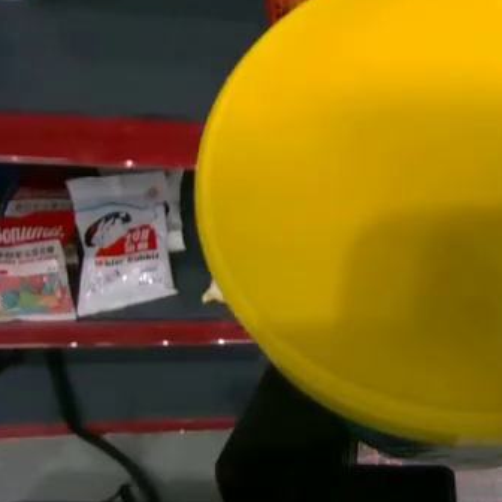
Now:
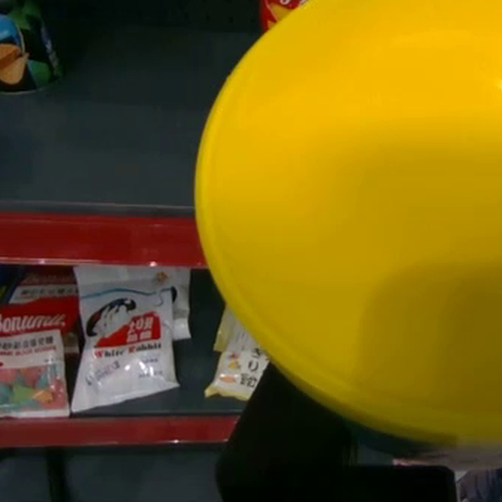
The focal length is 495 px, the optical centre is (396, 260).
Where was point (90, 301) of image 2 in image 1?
[86, 213]
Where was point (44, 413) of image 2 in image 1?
[51, 316]
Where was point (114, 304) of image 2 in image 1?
[109, 216]
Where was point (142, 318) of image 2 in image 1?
[138, 230]
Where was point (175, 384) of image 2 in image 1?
[174, 291]
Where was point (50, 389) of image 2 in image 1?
[55, 295]
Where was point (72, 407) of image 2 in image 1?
[78, 311]
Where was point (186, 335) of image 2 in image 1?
[180, 247]
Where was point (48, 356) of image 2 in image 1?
[51, 264]
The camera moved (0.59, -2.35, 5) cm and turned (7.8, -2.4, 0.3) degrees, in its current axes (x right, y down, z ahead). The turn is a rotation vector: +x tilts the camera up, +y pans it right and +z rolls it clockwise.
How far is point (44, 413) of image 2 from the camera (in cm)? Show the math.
Match in image 1: (51, 316)
Lens distortion: small
Without the rotation = (51, 316) rotated by (-7.8, 2.4, -0.3) degrees = (73, 385)
Parallax in x = 73 - 44 = 29 px
Pixels from centre = 73 - 396 = -323 px
Depth = (focal length * move right - pixels from centre * move ahead) / parallax = (495 * 0.59 - (-323) * 5) / 29 = (292.05 - (-1615)) / 29 = 1907.05 / 29 = 65.8 cm
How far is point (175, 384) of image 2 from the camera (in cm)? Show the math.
Match in image 1: (174, 291)
Lens distortion: small
Without the rotation = (174, 291) rotated by (-7.8, 2.4, -0.3) degrees = (195, 360)
Parallax in y = 360 - 384 = -24 px
Pixels from centre = 360 - 260 = 100 px
Depth = (focal length * move down - pixels from centre * move ahead) / parallax = (495 * (-2.35) - 100 * 5) / (-24) = (-1163.25 - 500) / (-24) = -1663.25 / (-24) = 69.3 cm
